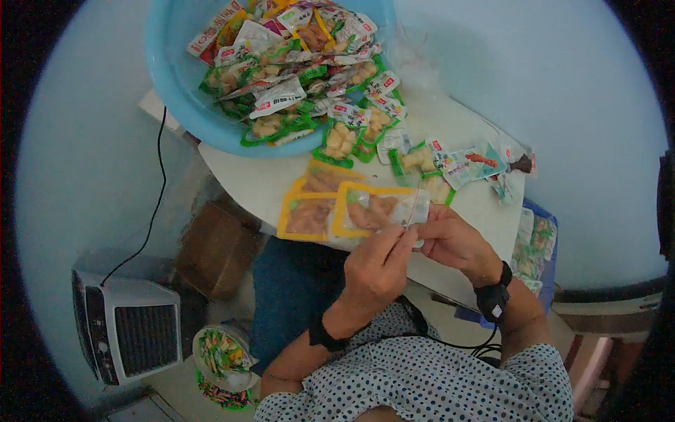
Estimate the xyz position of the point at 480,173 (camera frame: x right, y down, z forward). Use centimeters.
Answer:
(28.3, -6.6, 38.3)

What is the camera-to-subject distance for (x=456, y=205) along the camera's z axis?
366mm

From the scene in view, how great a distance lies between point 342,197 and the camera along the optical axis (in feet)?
1.067

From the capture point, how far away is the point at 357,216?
308 mm

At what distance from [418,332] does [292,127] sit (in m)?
0.470

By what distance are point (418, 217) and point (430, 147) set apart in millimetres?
180

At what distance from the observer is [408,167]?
379mm

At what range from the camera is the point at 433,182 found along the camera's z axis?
0.385 meters

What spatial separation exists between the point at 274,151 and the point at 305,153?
0.195 ft

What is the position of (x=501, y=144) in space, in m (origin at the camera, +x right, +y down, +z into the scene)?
(0.383, -0.148, 0.409)

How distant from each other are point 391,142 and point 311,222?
21.7 centimetres

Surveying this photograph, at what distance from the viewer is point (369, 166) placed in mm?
403

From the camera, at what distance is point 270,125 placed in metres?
0.297

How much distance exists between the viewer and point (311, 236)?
0.339 metres

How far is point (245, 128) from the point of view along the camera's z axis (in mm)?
297

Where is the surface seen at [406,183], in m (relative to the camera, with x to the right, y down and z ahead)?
(0.114, -0.040, 0.382)

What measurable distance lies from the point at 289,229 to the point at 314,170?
114 millimetres
